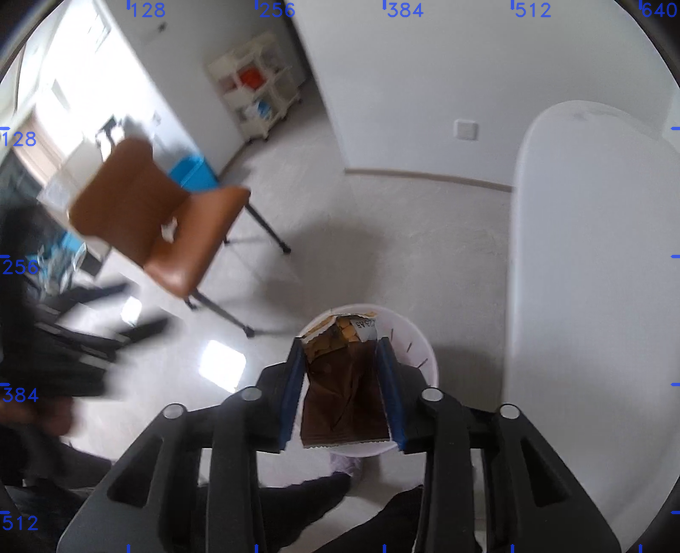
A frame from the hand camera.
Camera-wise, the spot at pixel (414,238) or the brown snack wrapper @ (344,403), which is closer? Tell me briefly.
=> The brown snack wrapper @ (344,403) is in front.
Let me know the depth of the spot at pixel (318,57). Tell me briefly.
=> That's 79.4 cm.
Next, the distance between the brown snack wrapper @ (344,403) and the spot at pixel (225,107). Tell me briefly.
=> Roughly 222.4 cm in a straight line.
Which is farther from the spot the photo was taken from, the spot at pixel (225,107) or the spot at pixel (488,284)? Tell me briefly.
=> It would be the spot at pixel (225,107).
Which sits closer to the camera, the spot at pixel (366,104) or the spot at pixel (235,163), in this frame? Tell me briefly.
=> The spot at pixel (366,104), it seems.
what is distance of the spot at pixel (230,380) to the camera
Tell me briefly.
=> It's about 102.0 cm away.
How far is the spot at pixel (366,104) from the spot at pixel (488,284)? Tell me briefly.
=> Close to 92.4 cm.
